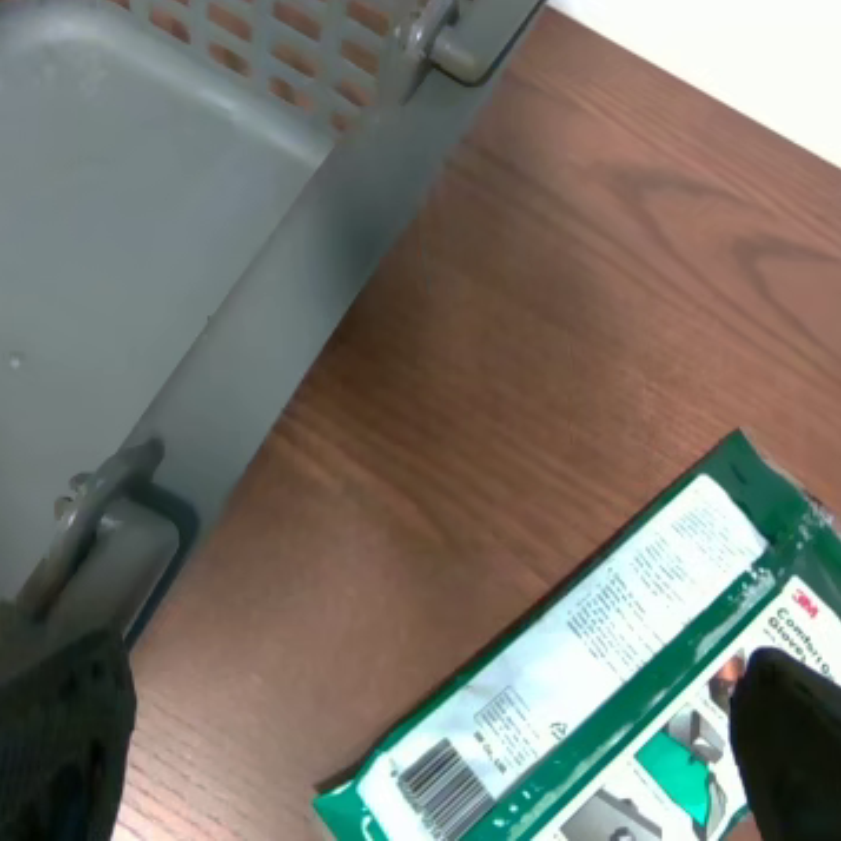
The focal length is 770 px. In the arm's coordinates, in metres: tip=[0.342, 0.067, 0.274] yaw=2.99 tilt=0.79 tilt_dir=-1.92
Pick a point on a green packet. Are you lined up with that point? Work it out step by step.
Green packet: at (566, 745)
Going straight down, the gripper lands at: (300, 672)
Error right in the picture ≈ 0.124 m
Error up in the picture ≈ -0.032 m
Picture right, in the arm's axes = (cos(yaw), sin(yaw)) = (cos(2.99), sin(2.99)) = (-0.989, 0.151)
Picture up, in the arm's axes = (-sin(yaw), cos(yaw)) = (-0.151, -0.989)
Move = error right × picture right + error up × picture up = 0.124 × (-0.989, 0.151) + (-0.032) × (-0.151, -0.989) = (-0.118, 0.050) m
Goal = tip + move = (0.342, 0.067) + (-0.118, 0.050) = (0.224, 0.117) m
Length of the move = √((-0.118)² + 0.050²) = 0.128 m
Lined up (within 0.02 m)? 0.128 ≥ 0.02, so no
